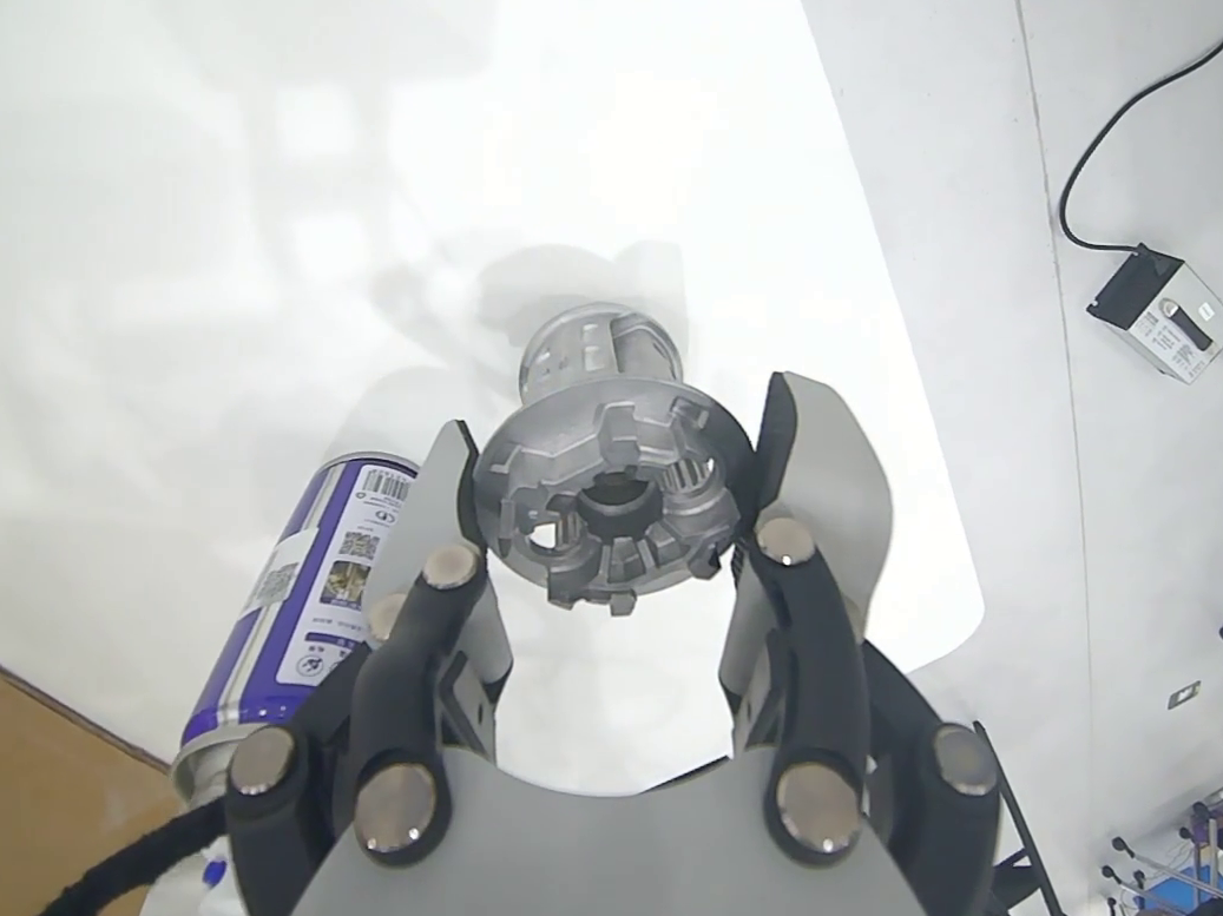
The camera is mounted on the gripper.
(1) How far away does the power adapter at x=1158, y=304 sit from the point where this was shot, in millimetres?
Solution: 888 mm
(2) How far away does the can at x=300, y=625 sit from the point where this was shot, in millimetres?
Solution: 115 mm
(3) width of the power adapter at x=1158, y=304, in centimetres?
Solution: 14.9 cm
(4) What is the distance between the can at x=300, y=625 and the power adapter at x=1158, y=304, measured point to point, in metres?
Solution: 1.225 m
